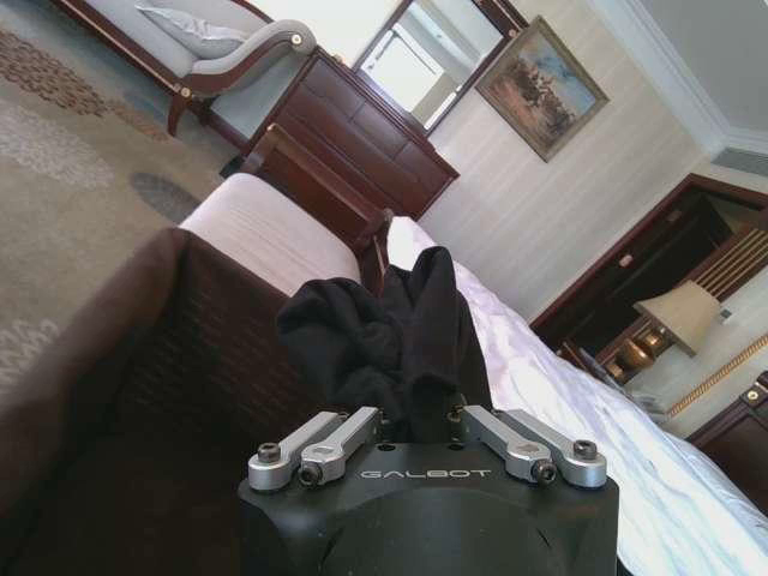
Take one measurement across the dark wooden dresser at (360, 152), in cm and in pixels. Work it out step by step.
Physical span ≈ 110.8 cm
Edge pixels: (283, 96), (431, 203)
Apparent span = √((431 - 283)² + (203 - 96)²) = 183 px
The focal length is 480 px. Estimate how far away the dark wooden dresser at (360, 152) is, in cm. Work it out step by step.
Depth = focal length · physical span / apparent span = 480 · 110.8 / 183 = 290.6 cm
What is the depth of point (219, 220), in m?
1.03
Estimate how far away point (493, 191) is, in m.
3.62
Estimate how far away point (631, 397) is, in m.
2.62
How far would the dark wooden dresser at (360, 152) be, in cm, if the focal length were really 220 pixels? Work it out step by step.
Depth = focal length · physical span / apparent span = 220 · 110.8 / 183 = 133.2 cm
